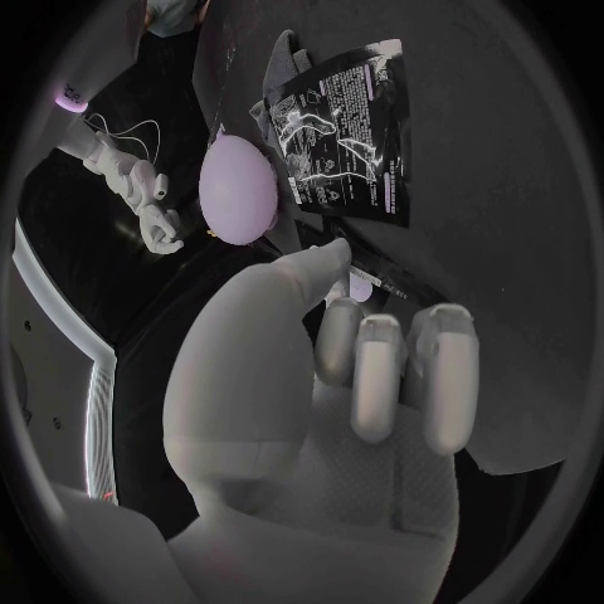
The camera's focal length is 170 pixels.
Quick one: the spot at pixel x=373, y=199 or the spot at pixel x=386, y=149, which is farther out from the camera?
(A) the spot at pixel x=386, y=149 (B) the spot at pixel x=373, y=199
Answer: (B) the spot at pixel x=373, y=199
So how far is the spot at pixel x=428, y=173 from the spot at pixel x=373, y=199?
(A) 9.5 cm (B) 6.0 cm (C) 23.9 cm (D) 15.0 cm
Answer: (B) 6.0 cm
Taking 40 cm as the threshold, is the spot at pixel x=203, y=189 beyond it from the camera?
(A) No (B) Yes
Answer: (A) No
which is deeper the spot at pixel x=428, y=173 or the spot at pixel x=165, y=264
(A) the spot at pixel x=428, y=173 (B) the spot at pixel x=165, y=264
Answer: (B) the spot at pixel x=165, y=264
